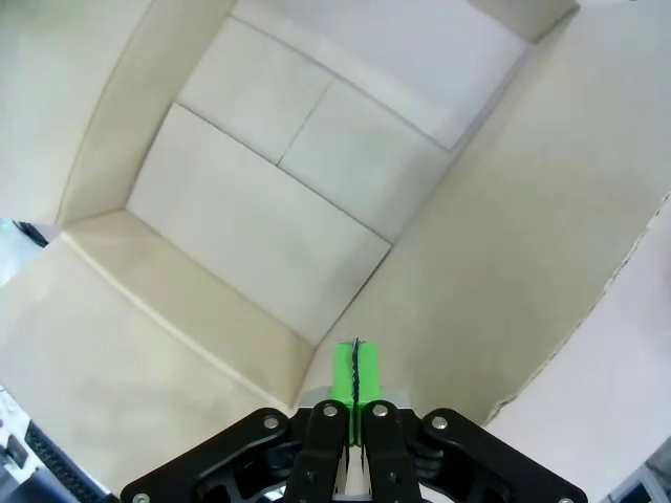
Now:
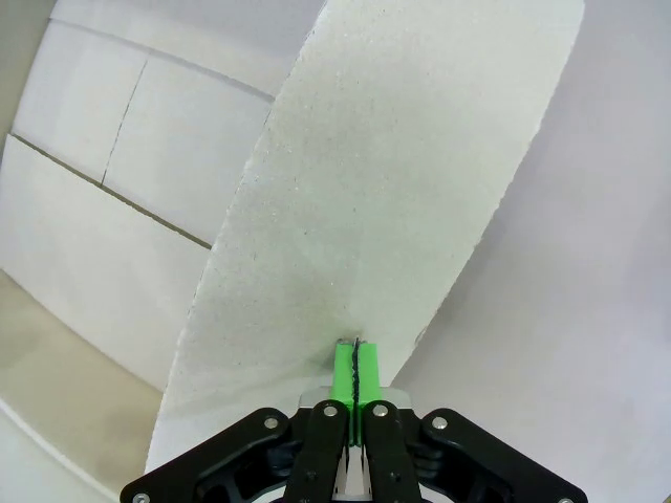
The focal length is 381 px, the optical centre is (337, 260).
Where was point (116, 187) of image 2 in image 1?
[293, 170]
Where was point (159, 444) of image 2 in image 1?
hidden
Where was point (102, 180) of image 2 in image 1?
[278, 162]
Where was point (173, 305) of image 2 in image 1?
[322, 263]
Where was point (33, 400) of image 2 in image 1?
[196, 327]
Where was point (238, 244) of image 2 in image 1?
[441, 232]
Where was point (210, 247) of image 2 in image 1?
[362, 226]
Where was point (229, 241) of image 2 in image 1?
[437, 229]
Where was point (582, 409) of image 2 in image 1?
[581, 374]
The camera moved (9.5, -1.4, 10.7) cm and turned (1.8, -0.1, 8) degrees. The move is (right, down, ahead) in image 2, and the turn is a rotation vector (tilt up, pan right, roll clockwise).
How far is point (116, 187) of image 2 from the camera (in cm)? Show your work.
In image 1: (293, 170)
Lens distortion: too large to triangulate
Depth by eye ≈ 21.6 cm
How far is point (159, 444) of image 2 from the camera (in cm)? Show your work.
In image 1: hidden, so can't triangulate
Depth by eye ≈ 14.6 cm
